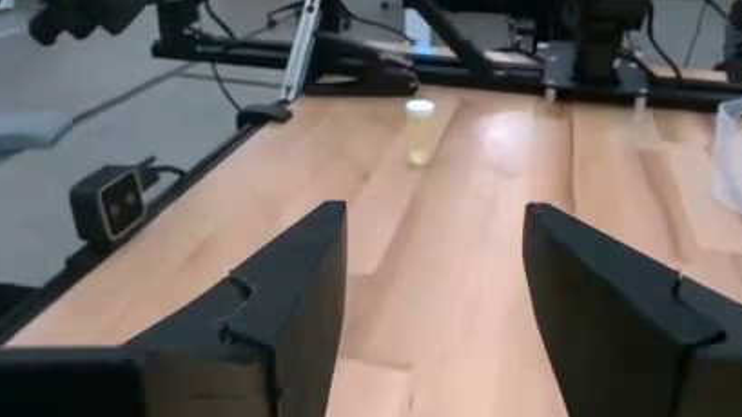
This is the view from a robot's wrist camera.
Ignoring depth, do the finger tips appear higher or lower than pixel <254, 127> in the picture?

Lower

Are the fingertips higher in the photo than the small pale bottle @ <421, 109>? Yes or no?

No

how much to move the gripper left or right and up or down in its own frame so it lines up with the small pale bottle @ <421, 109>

Right by 19 millimetres / down by 124 millimetres

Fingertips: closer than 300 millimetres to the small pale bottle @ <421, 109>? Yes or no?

No

